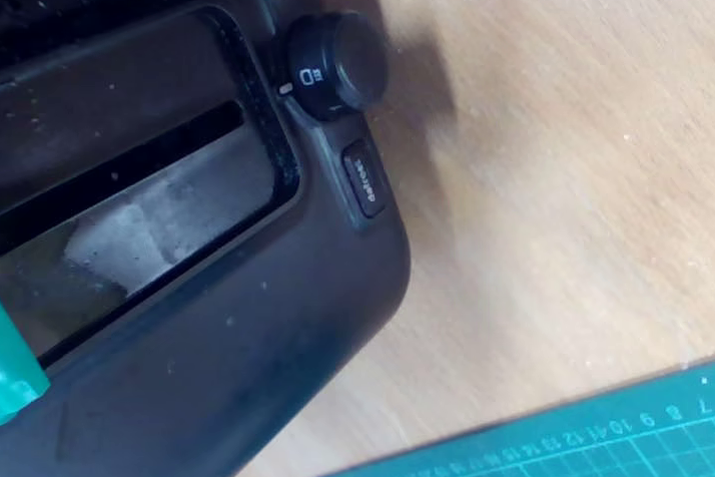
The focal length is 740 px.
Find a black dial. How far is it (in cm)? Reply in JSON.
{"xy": [335, 40], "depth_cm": 27.6}
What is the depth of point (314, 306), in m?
0.294
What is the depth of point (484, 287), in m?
0.385
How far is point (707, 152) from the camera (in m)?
0.292
